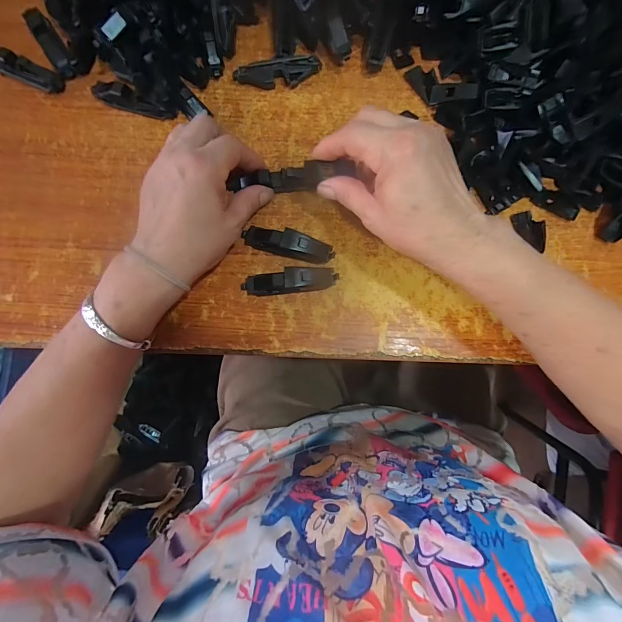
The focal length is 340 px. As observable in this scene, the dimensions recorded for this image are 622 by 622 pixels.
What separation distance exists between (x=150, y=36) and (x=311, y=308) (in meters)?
0.280

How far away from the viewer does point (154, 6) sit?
0.967ft

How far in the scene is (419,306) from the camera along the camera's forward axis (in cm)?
30.3

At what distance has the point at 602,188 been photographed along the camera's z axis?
0.316m

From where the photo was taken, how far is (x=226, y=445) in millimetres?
417

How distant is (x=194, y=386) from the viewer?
81.3 centimetres

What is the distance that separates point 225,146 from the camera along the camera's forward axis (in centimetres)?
25.8

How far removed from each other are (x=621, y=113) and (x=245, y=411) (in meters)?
0.473

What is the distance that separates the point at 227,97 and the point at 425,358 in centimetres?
31.0

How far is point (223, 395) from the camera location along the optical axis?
449 mm

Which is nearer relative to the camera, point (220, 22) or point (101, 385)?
point (101, 385)

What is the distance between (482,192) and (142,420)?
2.653ft

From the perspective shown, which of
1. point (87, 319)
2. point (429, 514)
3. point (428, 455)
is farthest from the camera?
point (428, 455)

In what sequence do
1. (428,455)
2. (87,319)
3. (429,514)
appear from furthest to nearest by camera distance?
(428,455) → (87,319) → (429,514)

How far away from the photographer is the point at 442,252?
0.223 m

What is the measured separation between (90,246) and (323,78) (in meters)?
0.274

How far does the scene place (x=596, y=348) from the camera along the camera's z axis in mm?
216

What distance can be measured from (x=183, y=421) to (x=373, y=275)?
67.1cm

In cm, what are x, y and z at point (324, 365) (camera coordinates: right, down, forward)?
(1.8, 7.3, 45.9)

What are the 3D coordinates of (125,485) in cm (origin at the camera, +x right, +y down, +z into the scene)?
(-34.5, 32.6, 63.2)

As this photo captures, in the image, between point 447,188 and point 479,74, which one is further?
point 479,74

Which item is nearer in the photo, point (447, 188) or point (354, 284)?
point (447, 188)

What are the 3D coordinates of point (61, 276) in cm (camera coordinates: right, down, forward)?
(-22.1, -3.1, 30.1)
